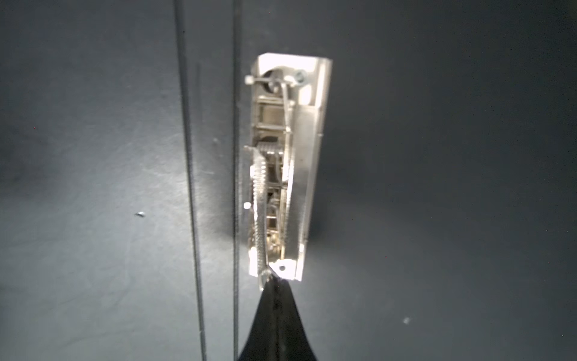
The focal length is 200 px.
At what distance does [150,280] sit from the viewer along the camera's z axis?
0.110 meters

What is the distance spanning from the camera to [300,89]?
8.0 centimetres

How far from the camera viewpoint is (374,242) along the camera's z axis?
0.105 metres

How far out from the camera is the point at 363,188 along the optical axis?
95mm

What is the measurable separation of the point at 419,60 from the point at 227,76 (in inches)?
2.95

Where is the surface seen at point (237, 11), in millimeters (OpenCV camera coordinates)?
(-15, -55, 72)

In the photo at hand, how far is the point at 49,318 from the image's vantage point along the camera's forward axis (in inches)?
4.64

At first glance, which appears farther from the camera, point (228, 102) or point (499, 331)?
point (499, 331)

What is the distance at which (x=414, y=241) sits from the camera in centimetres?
10.6

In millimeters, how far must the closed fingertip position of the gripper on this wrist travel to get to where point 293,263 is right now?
16

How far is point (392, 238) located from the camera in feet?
0.343

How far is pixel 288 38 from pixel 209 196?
7.0 centimetres

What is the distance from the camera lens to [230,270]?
109 millimetres

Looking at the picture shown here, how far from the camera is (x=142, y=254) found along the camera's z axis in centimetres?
10.5

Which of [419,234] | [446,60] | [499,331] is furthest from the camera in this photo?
[499,331]

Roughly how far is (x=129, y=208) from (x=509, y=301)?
8.52 inches

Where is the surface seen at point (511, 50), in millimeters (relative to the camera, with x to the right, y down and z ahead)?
(89, -45, 78)

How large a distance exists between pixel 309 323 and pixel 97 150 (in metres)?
0.139

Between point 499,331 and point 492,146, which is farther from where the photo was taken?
point 499,331

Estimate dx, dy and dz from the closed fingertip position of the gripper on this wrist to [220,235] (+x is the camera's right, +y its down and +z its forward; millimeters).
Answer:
(-29, -23, 8)

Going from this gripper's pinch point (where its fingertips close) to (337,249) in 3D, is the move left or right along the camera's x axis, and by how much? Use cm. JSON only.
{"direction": "right", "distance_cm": 3.1}

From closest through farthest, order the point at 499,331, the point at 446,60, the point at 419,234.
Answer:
the point at 446,60 → the point at 419,234 → the point at 499,331

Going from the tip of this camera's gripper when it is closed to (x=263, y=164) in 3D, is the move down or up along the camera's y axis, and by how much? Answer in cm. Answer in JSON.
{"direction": "up", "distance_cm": 5.5}

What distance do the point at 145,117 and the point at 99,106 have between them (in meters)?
0.018

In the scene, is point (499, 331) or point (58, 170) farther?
point (499, 331)

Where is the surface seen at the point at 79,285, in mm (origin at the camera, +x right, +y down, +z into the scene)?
(-109, 56, 110)

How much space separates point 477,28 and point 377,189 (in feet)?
0.219
